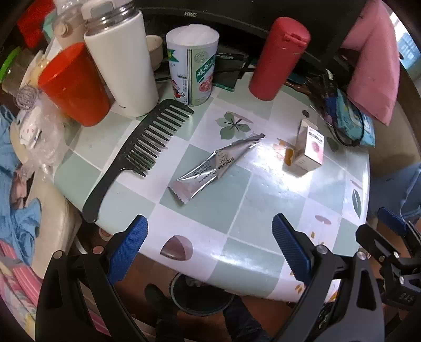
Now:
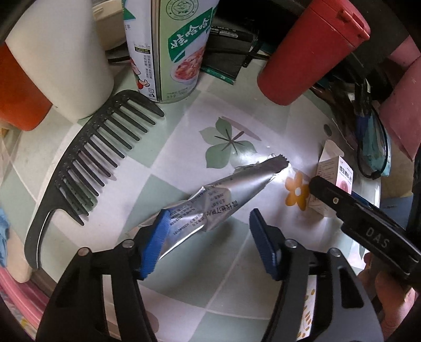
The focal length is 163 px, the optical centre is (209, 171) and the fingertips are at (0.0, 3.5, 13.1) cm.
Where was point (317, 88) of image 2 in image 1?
[295, 85]
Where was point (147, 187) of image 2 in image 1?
[187, 152]
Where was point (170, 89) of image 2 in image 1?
[196, 97]
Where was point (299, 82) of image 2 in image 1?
[273, 84]
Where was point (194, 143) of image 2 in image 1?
[213, 127]
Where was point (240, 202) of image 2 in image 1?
[236, 159]
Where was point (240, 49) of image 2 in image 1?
[235, 67]
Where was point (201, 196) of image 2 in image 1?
[214, 157]
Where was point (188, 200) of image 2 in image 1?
[207, 160]
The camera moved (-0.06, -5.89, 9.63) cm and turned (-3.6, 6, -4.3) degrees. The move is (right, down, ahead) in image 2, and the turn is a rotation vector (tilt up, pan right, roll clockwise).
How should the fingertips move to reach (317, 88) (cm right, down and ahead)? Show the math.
Match in image 1: (295, 85)
Lens distortion: too large to triangulate
Estimated depth ~ 19.0 cm
Right of the camera ~ 17.0 cm
Down from the camera ~ -13.1 cm
Offset = (right, down, depth) - fingertips = (17.0, -13.1, 19.0) - (0.0, 3.5, 13.1) = (17.0, -16.6, 5.9) cm
If I closed now, would that point be between the fingertips? no
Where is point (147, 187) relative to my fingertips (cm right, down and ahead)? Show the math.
Match in image 1: (187, 152)
Lens distortion: small
Corrected for the turn = (187, 152) rotated by (3.6, -6, 4.3) degrees = (171, 139)
Parallax in y = 139 - 187 = -48 px
Pixels from centre = 139 - 171 = -32 px
Depth = (focal length * move down - pixels from centre * move ahead) / parallax = (163 * (-5.89) - (-32) * 9.63) / (-48) = (-960.07 - (-308.16)) / (-48) = -651.91 / (-48) = 13.6 cm
Right of the camera ~ -5.5 cm
Down from the camera ~ 1.4 cm
Offset = (right, down, depth) - fingertips = (-5.5, 1.4, 13.6) - (0.0, 3.5, 13.1) = (-5.5, -2.1, 0.5) cm
If I closed now, would that point be between the fingertips? no
